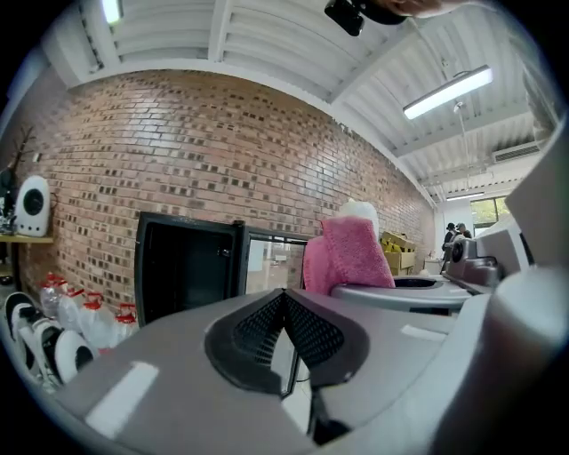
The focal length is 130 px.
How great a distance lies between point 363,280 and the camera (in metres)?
0.092

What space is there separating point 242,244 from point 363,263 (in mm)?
364

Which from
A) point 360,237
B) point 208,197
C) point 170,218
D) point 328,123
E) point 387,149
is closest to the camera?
point 360,237

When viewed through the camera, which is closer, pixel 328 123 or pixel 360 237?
pixel 360 237

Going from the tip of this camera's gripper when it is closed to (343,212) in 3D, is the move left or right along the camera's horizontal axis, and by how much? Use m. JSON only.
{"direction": "right", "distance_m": 0.392}

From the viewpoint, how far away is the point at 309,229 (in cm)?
102.7

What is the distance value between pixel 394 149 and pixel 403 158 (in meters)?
0.279

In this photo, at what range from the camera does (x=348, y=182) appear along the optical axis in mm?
1268

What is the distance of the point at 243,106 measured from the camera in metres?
0.864

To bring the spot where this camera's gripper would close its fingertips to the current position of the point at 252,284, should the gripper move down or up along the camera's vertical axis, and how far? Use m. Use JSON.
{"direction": "down", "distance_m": 0.162}

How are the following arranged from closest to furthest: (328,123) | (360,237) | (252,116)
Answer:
1. (360,237)
2. (252,116)
3. (328,123)

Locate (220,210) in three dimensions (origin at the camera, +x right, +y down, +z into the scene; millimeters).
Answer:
(-393, -89, 777)

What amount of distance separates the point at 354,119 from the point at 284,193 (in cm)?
171.3

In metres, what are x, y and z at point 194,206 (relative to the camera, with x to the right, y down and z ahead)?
(-0.543, -0.108, 0.713)

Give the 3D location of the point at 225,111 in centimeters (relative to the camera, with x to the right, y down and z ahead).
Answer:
(-46.0, -87.7, 80.5)

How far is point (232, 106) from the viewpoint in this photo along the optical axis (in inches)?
32.59

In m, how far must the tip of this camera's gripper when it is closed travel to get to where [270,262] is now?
0.416

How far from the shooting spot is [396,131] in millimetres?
1630

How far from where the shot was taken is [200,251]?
65.7 cm

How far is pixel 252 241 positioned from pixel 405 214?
8.866 feet

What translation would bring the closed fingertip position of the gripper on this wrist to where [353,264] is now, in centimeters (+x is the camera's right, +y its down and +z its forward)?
(4.7, -2.1, -1.1)

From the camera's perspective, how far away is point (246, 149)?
0.864 m

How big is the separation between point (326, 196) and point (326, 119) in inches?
37.48

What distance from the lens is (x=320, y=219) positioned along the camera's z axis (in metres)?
1.076

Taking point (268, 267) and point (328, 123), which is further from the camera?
point (328, 123)

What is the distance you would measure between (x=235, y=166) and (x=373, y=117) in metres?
2.230

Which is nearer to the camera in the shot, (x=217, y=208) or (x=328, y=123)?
(x=217, y=208)
